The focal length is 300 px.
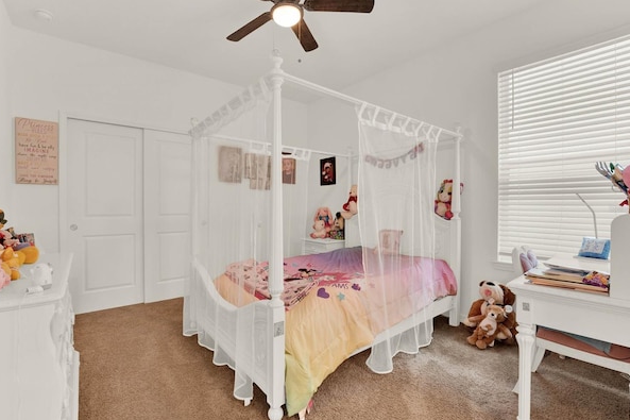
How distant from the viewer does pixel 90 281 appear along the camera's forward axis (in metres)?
3.21

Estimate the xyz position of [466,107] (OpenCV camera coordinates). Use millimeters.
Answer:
(1501, -1012, 3002)

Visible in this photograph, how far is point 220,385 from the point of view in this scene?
1.96 meters

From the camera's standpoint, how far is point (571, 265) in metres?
1.77

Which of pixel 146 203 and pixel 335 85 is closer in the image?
pixel 146 203

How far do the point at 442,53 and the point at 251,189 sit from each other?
2643 mm

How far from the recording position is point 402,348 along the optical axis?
2311 mm

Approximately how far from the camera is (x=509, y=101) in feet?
9.03

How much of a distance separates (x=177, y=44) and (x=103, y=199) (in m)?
1.87

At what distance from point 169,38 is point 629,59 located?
3.86 m

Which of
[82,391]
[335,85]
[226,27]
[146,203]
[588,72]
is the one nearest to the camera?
[82,391]

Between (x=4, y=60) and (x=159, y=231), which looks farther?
(x=159, y=231)

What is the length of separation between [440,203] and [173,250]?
3.15 metres

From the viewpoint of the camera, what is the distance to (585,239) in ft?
6.98

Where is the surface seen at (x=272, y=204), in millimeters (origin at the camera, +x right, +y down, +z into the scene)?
(-239, -30, 1663)

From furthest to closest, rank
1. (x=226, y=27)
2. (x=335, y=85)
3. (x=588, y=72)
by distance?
(x=335, y=85), (x=226, y=27), (x=588, y=72)

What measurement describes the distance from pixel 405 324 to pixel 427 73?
2611 mm

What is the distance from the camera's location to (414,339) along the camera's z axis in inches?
91.8

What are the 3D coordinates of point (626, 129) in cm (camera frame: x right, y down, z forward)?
(225, -58, 222)

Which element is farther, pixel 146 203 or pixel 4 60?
pixel 146 203

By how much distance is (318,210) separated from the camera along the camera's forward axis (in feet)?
13.5

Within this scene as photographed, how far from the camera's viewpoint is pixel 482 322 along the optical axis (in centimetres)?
251

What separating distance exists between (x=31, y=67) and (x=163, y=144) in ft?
4.35
